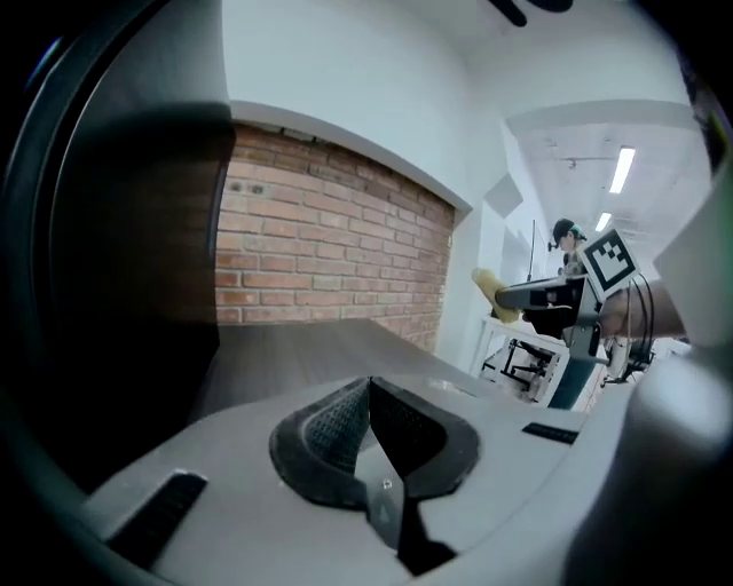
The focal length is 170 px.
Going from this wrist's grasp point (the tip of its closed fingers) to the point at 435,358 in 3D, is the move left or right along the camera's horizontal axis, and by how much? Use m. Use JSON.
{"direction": "right", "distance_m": 0.180}

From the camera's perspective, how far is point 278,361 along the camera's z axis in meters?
0.352

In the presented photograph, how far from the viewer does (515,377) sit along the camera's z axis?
152.5cm

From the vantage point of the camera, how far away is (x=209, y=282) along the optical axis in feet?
0.863

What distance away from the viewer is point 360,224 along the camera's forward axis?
0.682 metres

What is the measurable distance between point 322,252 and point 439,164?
69.4 centimetres

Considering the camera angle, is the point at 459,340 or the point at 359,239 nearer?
the point at 359,239

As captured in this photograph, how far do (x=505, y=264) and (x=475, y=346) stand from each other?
33.87 inches

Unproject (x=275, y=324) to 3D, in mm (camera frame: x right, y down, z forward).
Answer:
(-327, 117, 555)

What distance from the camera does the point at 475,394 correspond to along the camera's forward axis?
0.966 ft

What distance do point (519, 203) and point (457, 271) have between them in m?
0.755

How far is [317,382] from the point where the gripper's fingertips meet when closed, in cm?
25.8

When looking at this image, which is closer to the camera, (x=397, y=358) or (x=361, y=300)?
(x=397, y=358)

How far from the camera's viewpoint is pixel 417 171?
648mm

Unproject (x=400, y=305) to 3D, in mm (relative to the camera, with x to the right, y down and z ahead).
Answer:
(162, 72, 880)

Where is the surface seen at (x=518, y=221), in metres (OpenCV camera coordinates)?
(1.604, -0.751, 1.438)

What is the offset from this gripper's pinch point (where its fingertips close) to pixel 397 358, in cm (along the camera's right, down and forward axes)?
(6.9, 12.7, 32.7)

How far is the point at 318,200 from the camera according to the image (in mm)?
575

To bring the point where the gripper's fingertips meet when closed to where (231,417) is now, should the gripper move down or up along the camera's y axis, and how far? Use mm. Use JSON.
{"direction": "down", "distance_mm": 122}

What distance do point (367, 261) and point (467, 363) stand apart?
98.6 cm

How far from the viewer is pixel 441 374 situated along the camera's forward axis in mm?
372

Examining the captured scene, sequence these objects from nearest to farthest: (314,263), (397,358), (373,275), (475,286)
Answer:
(397,358), (314,263), (373,275), (475,286)

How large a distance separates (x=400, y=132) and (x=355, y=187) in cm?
29.6

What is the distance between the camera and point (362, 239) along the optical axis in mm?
700

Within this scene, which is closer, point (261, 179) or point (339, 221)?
point (261, 179)

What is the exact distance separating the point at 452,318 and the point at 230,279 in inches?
45.20

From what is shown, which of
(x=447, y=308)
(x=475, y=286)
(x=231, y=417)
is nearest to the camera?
(x=231, y=417)
